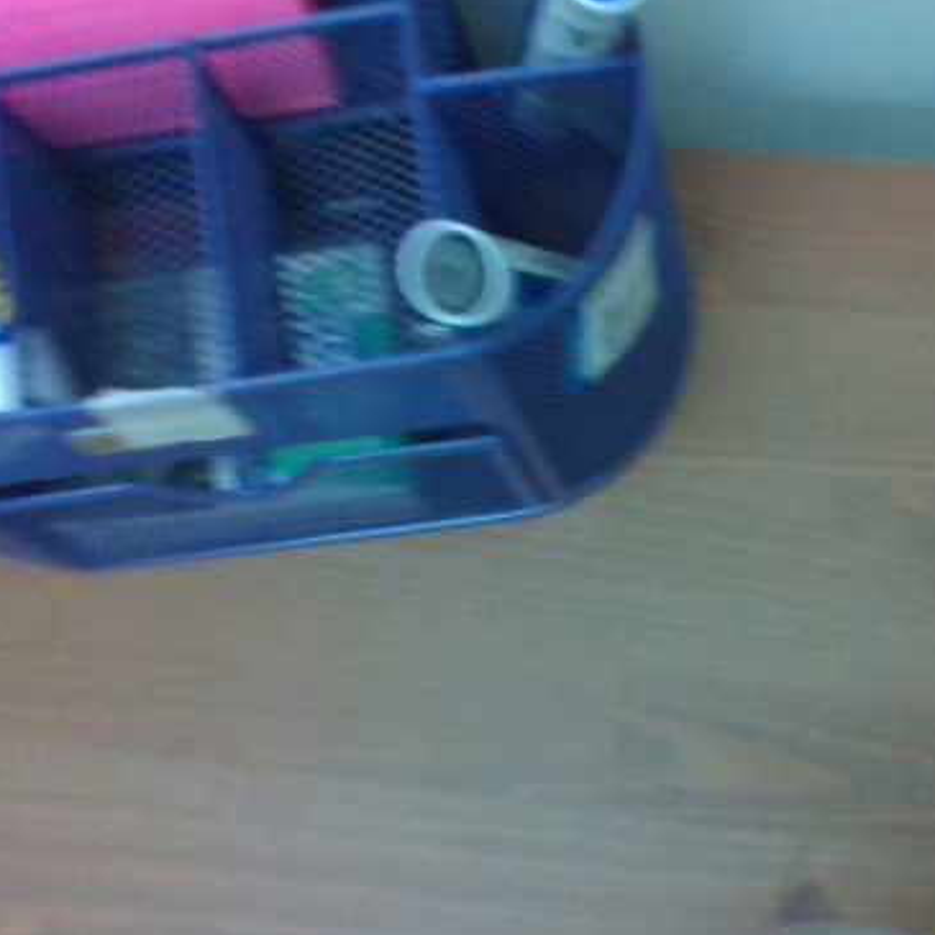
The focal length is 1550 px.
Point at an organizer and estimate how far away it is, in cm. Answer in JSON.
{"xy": [262, 418], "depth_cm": 30.9}
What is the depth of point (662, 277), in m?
0.334
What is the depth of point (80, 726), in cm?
39.0
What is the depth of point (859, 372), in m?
0.389
